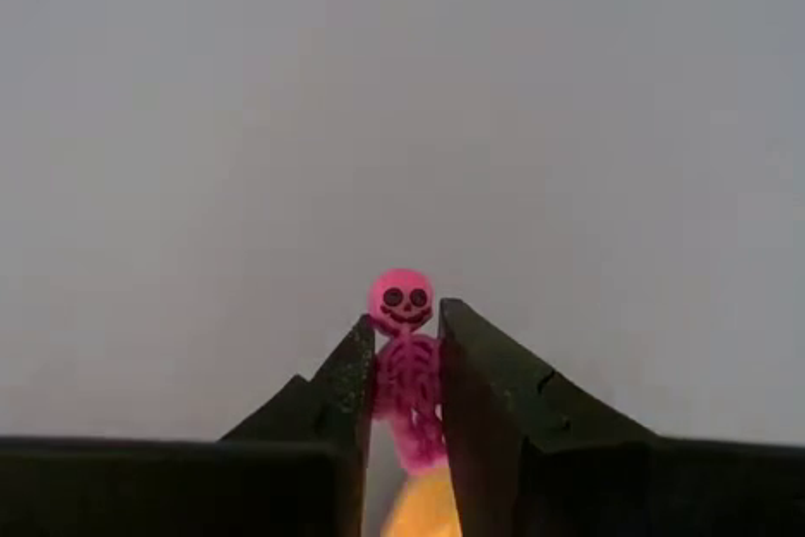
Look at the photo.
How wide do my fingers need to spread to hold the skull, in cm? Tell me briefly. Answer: Somewhere near 1.2 cm.
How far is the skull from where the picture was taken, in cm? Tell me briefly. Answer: Maybe 10.5 cm.
